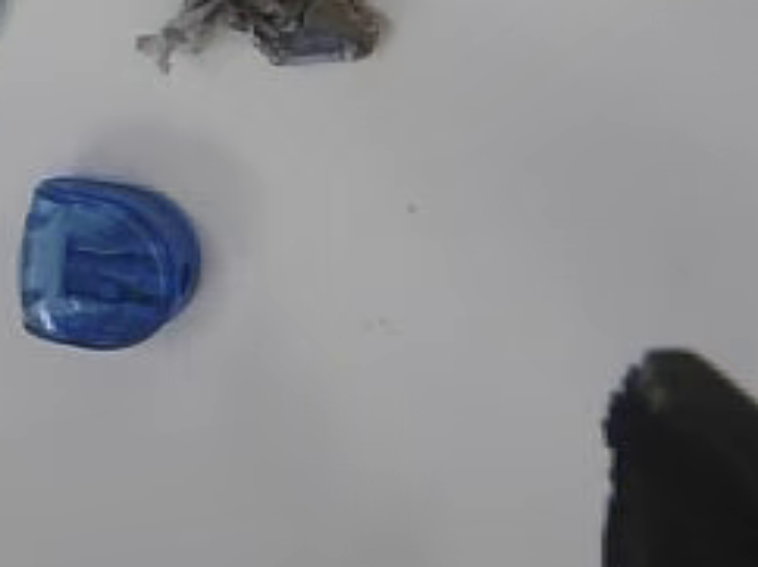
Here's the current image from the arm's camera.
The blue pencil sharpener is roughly 4 cm across.
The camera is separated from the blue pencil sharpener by 35 cm.
